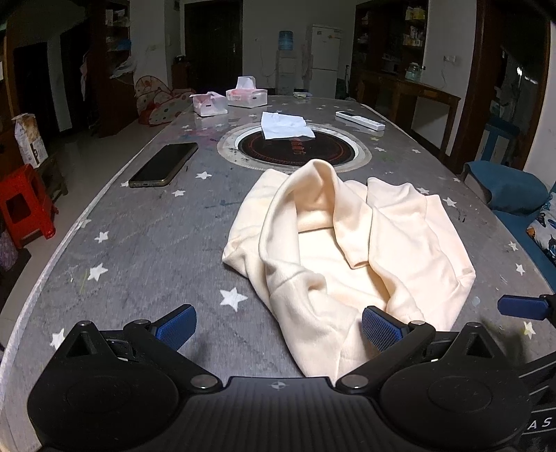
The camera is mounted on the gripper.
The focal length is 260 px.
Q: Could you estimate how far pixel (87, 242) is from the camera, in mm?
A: 260 mm
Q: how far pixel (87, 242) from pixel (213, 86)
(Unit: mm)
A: 4688 mm
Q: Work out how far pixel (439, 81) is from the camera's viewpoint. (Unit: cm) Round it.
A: 188 cm
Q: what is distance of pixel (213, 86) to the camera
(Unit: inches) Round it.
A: 153 in
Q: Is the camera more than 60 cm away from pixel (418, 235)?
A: Nope
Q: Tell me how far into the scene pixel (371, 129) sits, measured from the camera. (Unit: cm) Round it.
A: 62 cm
